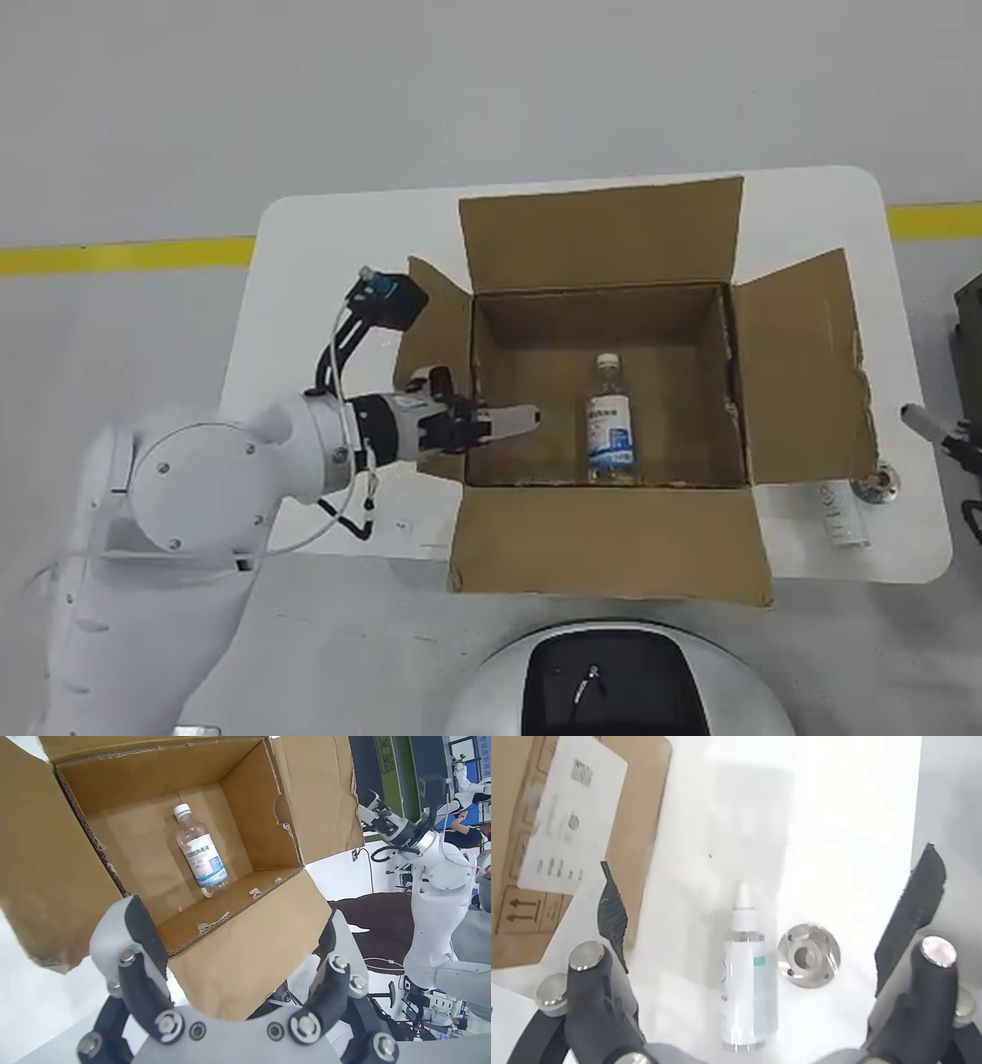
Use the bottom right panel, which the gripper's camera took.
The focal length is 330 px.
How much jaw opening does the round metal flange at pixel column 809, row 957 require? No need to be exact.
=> 50 mm
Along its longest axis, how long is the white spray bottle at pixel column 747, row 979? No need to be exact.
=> 139 mm
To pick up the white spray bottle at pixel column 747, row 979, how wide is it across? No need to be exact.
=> 35 mm
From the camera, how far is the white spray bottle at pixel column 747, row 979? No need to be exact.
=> 275 mm
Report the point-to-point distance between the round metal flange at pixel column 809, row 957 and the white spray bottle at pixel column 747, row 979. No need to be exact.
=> 55 mm
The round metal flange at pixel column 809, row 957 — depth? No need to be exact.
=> 280 mm
